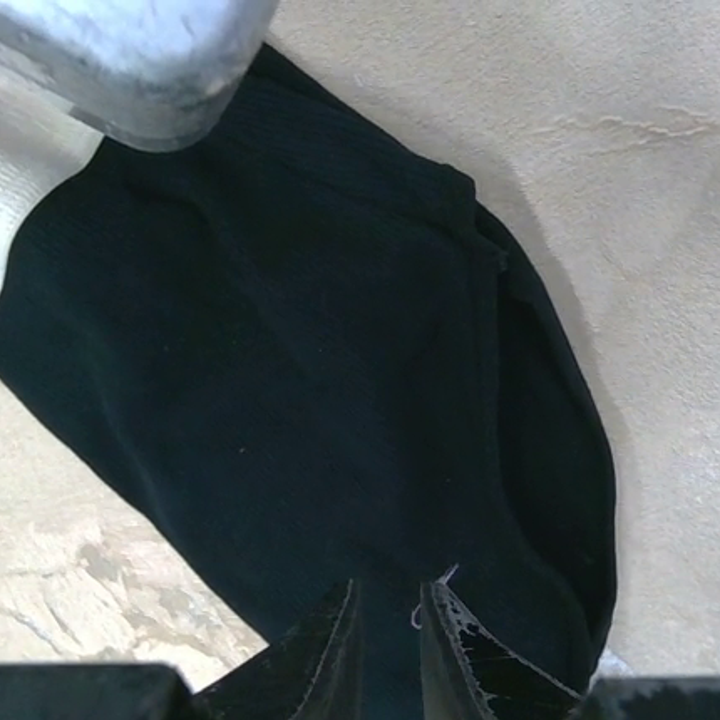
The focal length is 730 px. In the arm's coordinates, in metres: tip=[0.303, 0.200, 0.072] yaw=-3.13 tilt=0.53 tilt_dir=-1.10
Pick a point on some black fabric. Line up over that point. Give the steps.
Black fabric: at (273, 334)
Spot straight below the gripper: (437, 491)
Error right in the picture ≈ -0.045 m
Error up in the picture ≈ 0.042 m
Picture right, in the arm's axes = (cos(yaw), sin(yaw)) = (cos(-3.13), sin(-3.13)) = (-1.000, -0.012)
Picture up, in the arm's axes = (-sin(yaw), cos(yaw)) = (0.012, -1.000)
Move = error right · picture right + error up · picture up = -0.045 · (-1.000, -0.012) + 0.042 · (0.012, -1.000) = (0.046, -0.041) m
Goal = tip + move = (0.303, 0.200) + (0.046, -0.041) = (0.349, 0.159) m
Length of the move = √(0.046² + (-0.041)²) = 0.062 m
Lined up to begin with (within 0.02 m)? 0.062 ≥ 0.02, so no
